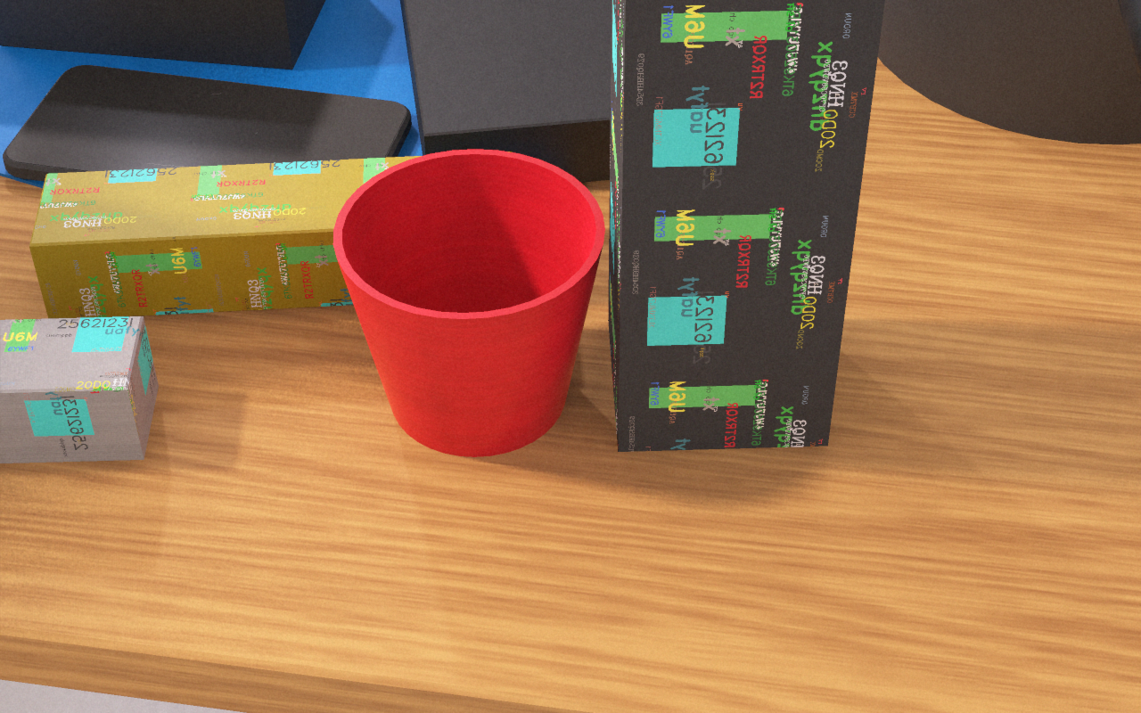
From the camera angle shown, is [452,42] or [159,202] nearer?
[159,202]

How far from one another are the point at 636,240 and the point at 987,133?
26.5 centimetres

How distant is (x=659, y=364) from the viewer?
23.91 inches

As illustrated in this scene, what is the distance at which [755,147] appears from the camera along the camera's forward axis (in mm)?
548

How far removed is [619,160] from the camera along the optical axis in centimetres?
56.7

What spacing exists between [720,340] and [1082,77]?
0.244 meters

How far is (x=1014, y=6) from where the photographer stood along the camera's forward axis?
73.7cm

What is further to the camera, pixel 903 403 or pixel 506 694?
pixel 903 403

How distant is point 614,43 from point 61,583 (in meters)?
0.252

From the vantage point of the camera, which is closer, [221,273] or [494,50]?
[221,273]

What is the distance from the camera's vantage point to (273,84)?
31.64 inches

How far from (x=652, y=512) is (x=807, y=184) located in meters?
0.128

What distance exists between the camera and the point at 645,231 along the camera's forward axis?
569 mm

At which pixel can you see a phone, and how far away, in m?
[194, 125], 0.767 m

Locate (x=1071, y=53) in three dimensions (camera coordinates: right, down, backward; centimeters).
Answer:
(20.5, -12.4, -74.1)

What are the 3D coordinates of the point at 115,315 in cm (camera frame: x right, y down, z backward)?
(-17.2, -1.5, -68.7)

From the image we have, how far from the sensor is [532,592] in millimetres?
589

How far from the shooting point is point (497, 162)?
0.639 metres
